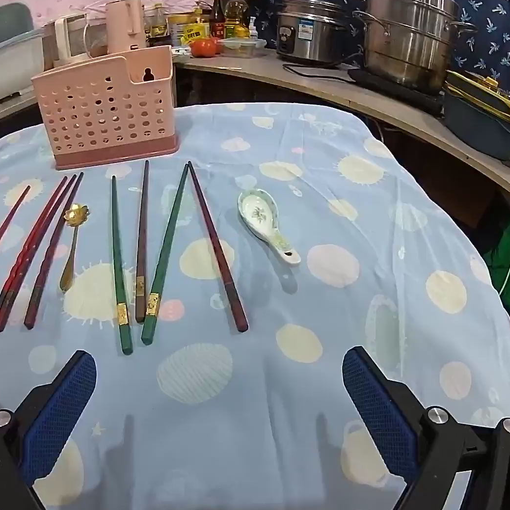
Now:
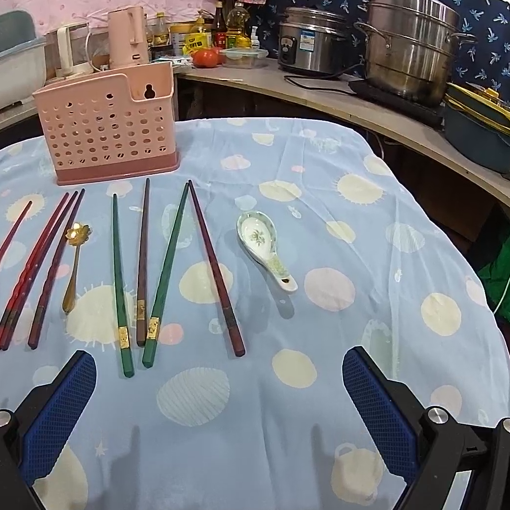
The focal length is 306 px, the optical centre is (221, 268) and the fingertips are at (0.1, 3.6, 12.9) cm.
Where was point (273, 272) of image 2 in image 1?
[275, 246]
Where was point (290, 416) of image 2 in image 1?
[296, 392]
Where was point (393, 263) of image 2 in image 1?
[396, 241]
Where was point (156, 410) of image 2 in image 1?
[156, 388]
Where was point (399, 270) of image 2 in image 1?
[402, 248]
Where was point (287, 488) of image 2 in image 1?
[294, 470]
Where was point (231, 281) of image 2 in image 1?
[233, 258]
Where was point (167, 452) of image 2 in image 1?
[167, 435]
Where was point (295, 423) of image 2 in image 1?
[302, 400]
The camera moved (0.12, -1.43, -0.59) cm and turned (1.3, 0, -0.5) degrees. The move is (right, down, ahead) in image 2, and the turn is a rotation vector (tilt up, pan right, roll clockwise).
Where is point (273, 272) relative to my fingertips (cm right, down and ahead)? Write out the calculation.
Match in image 1: (275, 246)
Lens distortion: small
Corrected for the turn = (275, 246) rotated by (-1.3, 0, 0.5) degrees = (275, 253)
Parallax in y = 253 - 272 = -19 px
Pixels from centre = 253 - 268 = -15 px
Depth = (focal length * move down - pixels from centre * move ahead) / parallax = (306 * (-1.43) - (-15) * (-0.59)) / (-19) = (-437.58 - 8.85) / (-19) = -446.43 / (-19) = 23.5 cm
Right of the camera = (x - centre x) * depth / focal length = (273 - 221) * 23.5 / 306 = 4.0 cm
Down from the camera = (y - centre y) * depth / focal length = (272 - 268) * 23.5 / 306 = 0.3 cm
Offset = (right, down, depth) - fingertips = (4.0, 0.3, 23.5) - (0.1, 3.6, 12.9) = (3.9, -3.3, 10.6) cm
Is that point where the fingertips would close? no
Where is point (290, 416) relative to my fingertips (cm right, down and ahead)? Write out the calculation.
Match in image 1: (296, 392)
Lens distortion: too large to triangulate
Depth ~ 17.5 cm
Right of the camera ~ 4.4 cm
Down from the camera ~ 9.4 cm
Offset = (right, down, depth) - fingertips = (4.4, 9.4, 17.5) - (0.1, 3.6, 12.9) = (4.3, 5.8, 4.6) cm
Is that point where the fingertips would close? no
